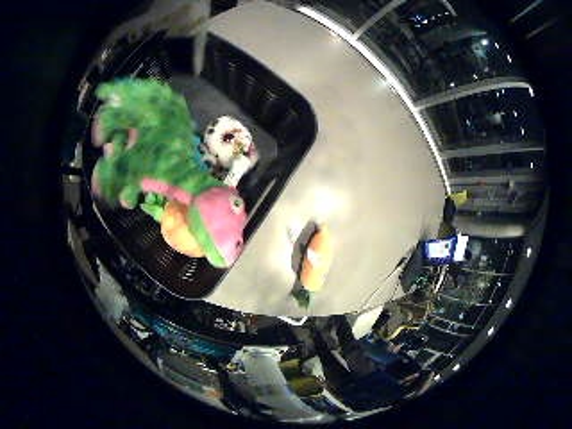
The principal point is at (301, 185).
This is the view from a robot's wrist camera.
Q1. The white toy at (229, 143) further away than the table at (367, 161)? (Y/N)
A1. N

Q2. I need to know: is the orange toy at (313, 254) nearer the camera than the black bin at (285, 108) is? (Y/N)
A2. N

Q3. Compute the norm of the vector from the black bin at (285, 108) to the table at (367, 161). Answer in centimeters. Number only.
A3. 31.2

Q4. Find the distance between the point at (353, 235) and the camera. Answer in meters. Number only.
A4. 0.360

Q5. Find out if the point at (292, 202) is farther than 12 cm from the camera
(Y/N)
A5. Y

